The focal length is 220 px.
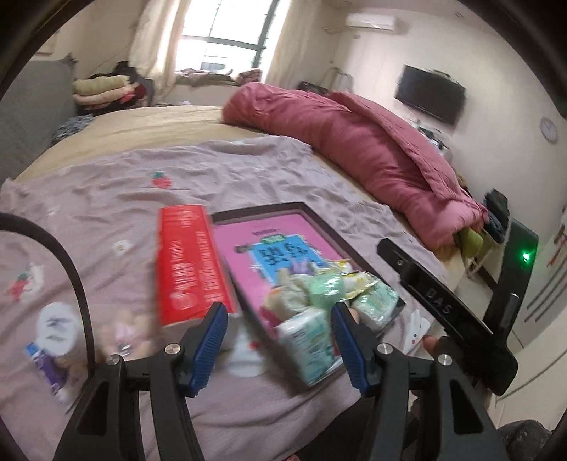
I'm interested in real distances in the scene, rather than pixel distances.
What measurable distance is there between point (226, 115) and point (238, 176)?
28.75 inches

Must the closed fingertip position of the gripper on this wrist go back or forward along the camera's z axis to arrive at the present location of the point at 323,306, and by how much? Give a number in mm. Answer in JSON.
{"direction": "forward", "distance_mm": 97}

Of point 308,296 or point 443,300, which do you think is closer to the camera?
point 443,300

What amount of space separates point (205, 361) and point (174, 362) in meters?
0.015

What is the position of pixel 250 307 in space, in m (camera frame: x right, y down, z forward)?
(-0.036, 0.073, 0.256)

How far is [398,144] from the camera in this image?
614 millimetres

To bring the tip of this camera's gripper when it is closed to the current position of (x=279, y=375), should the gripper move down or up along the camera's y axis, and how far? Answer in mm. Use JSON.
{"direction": "down", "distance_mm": 116}

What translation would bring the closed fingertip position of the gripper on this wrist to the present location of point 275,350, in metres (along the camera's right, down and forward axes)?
(-0.006, 0.082, 0.098)

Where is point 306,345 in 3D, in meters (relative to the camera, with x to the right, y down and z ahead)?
(0.027, 0.099, 0.206)

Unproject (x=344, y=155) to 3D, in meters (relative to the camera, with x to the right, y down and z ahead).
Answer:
(0.254, -0.368, 0.788)

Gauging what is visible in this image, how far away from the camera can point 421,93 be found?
1.532 m

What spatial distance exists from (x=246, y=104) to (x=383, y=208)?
2.827ft

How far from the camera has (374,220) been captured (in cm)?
53.5

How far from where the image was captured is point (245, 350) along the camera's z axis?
0.240 meters

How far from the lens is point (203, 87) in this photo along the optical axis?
213.5 centimetres

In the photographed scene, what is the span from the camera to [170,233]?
0.777 ft

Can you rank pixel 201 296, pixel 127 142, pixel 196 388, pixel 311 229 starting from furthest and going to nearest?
pixel 127 142 → pixel 311 229 → pixel 201 296 → pixel 196 388

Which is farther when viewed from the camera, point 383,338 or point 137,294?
point 383,338

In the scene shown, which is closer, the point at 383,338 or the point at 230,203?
the point at 383,338

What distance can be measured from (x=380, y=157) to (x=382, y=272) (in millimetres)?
469

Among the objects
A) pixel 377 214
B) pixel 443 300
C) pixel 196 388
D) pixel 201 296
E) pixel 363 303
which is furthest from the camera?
pixel 377 214

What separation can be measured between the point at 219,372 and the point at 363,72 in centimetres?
338.7

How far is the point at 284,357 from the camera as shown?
0.710ft

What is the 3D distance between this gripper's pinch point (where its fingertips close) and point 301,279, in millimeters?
129

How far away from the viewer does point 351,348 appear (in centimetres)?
8.3

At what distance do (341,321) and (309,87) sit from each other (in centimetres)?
361.5

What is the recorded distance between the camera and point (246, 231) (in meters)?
0.395
